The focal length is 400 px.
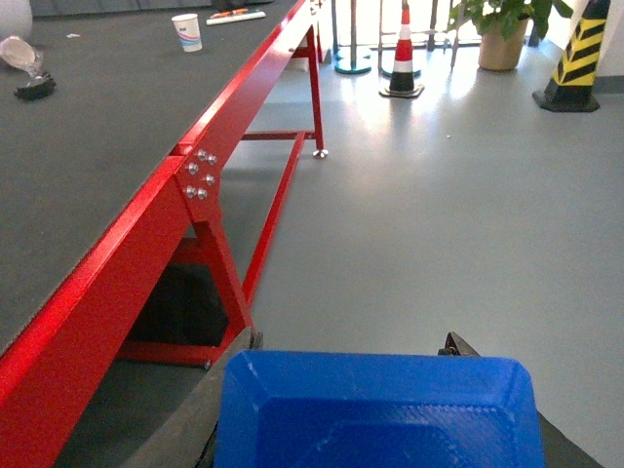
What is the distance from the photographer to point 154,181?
58.3 centimetres

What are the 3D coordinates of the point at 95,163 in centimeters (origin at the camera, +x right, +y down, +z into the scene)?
(-36.2, -12.9, 62.6)

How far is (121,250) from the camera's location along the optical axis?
48.4 cm

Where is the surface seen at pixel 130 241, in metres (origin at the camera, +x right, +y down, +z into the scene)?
(-0.244, -0.003, 0.499)

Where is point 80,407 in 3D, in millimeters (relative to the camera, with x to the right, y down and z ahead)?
(-255, 174, 414)

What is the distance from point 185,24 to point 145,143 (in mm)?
592

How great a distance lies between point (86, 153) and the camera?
2.160 ft

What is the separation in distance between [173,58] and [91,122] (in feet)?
1.360

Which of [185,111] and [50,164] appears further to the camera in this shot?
[185,111]

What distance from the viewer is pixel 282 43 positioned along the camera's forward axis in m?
1.231

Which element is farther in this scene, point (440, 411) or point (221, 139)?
point (221, 139)

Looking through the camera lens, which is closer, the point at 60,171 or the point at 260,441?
the point at 260,441

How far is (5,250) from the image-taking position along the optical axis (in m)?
0.474

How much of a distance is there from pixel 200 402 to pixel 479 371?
4.8 centimetres

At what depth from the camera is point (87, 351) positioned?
1.392 ft

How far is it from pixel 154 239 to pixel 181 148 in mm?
186

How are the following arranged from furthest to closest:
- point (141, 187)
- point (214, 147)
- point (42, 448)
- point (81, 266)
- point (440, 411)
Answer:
point (214, 147) > point (141, 187) > point (81, 266) > point (42, 448) > point (440, 411)

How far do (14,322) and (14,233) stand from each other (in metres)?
0.170

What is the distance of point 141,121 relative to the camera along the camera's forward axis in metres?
0.748

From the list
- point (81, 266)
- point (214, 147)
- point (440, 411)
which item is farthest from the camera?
point (214, 147)

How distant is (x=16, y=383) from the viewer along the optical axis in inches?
13.55

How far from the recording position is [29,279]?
1.413 feet

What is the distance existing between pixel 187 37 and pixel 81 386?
998 millimetres
